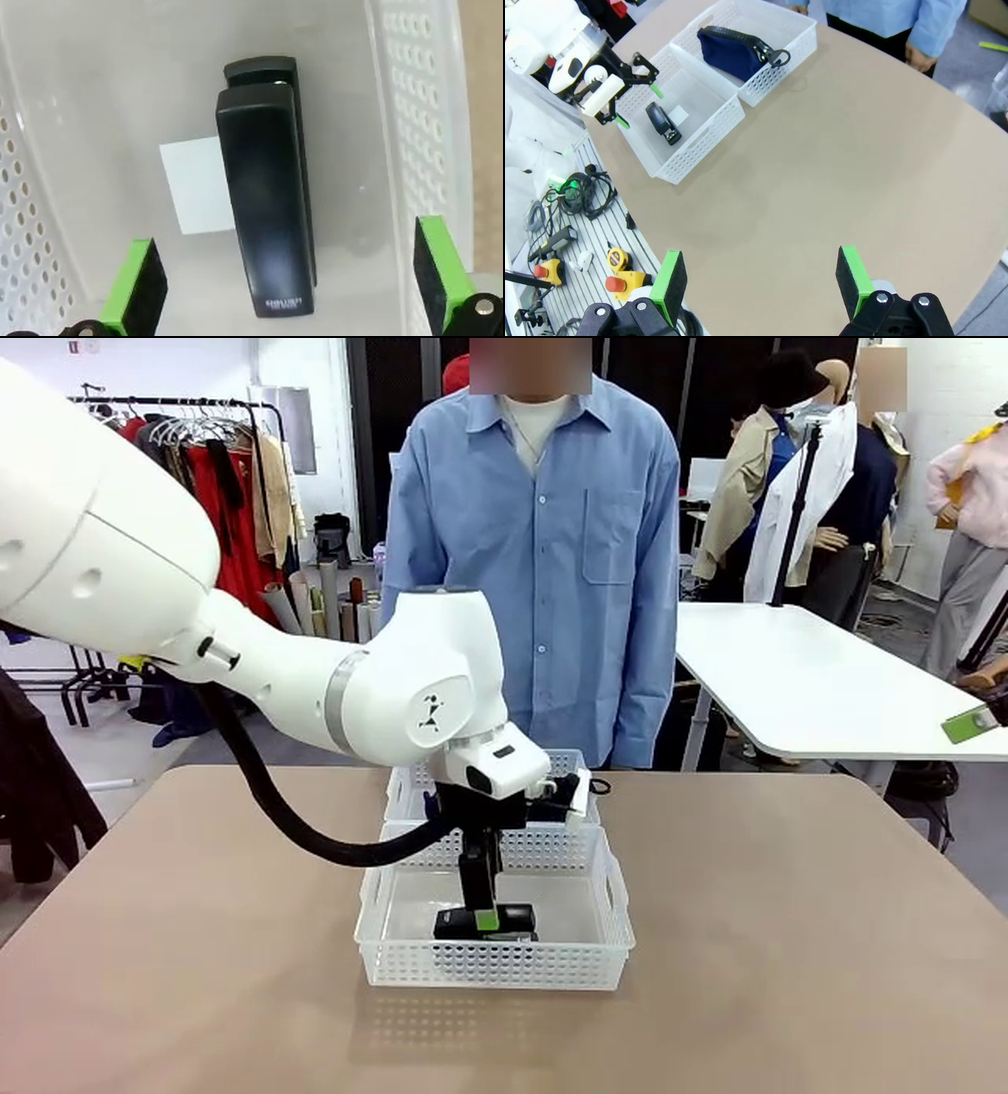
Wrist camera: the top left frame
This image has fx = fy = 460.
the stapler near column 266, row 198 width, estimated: 3.1cm
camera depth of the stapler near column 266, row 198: 17.9cm
